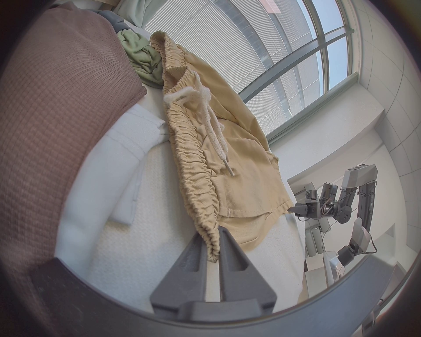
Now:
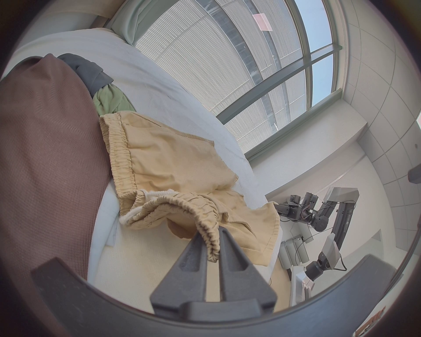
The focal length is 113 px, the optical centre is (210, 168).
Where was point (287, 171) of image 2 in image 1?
[304, 159]
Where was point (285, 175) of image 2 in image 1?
[302, 163]
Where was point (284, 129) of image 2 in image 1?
[298, 115]
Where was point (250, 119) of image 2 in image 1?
[263, 106]
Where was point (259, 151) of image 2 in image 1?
[274, 140]
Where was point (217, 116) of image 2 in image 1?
hidden
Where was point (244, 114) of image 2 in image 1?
[257, 100]
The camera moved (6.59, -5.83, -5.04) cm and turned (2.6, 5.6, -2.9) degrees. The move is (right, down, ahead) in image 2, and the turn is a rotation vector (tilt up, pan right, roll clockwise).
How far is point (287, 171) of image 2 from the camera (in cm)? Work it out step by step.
Match in image 1: (304, 159)
Lens distortion: too large to triangulate
Depth ≈ 179.4 cm
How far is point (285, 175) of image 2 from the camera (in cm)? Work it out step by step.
Match in image 1: (302, 163)
Lens distortion: too large to triangulate
Depth ≈ 180.7 cm
